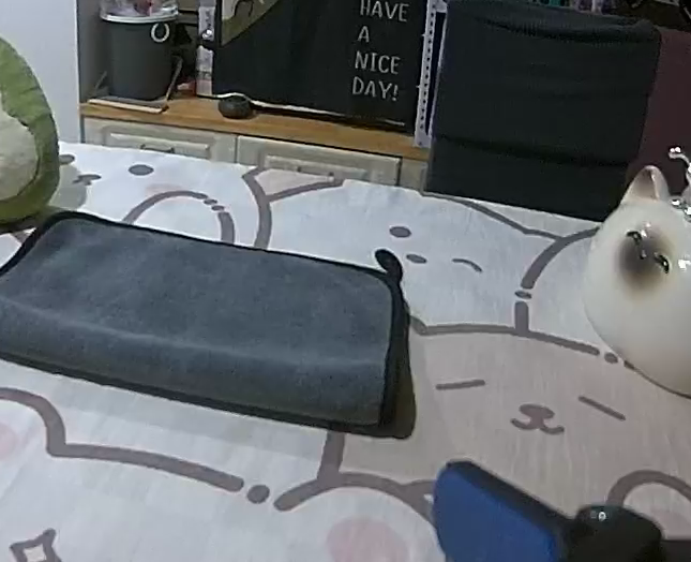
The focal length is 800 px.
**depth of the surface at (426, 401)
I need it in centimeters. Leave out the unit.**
51

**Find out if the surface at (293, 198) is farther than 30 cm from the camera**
yes

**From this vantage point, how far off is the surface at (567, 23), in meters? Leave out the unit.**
1.28

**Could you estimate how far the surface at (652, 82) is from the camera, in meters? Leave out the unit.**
1.30

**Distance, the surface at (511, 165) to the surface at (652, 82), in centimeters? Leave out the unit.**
30

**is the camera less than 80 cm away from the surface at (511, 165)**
no

